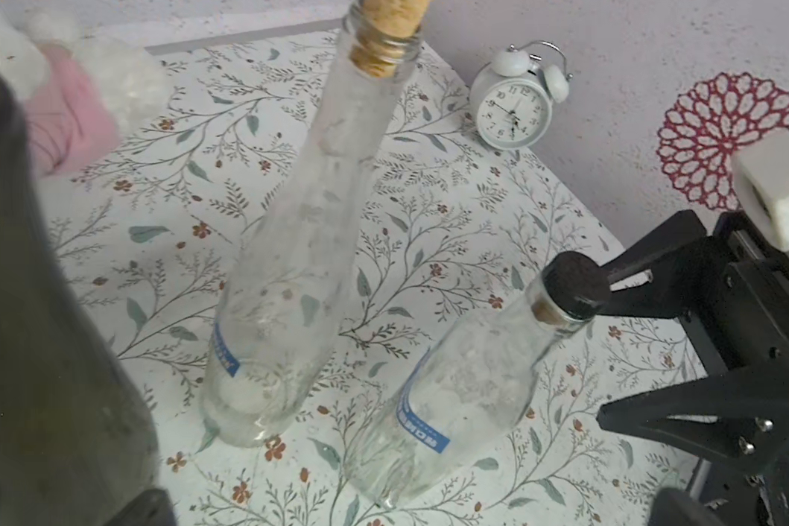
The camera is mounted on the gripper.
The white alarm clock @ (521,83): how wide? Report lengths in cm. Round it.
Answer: about 13 centimetres
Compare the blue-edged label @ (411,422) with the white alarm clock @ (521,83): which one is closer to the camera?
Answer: the blue-edged label
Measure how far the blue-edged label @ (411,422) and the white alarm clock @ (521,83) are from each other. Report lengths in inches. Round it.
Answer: about 19 inches
